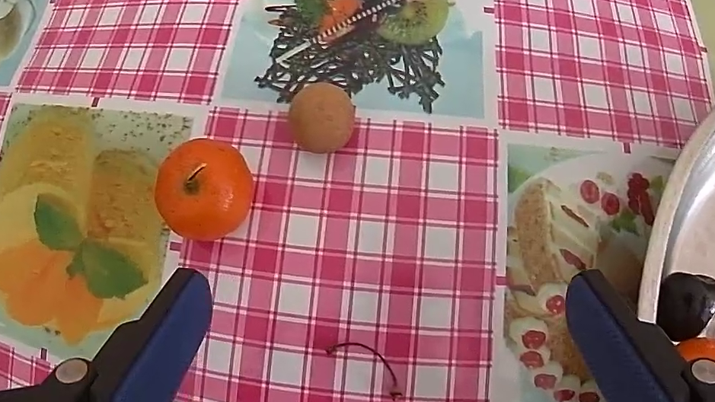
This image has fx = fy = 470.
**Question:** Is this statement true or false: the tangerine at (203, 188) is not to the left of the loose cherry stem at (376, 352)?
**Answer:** false

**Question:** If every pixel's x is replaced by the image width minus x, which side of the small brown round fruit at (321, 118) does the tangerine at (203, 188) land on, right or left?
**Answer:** right

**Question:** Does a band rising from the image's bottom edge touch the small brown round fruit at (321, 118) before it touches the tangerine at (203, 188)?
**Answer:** no

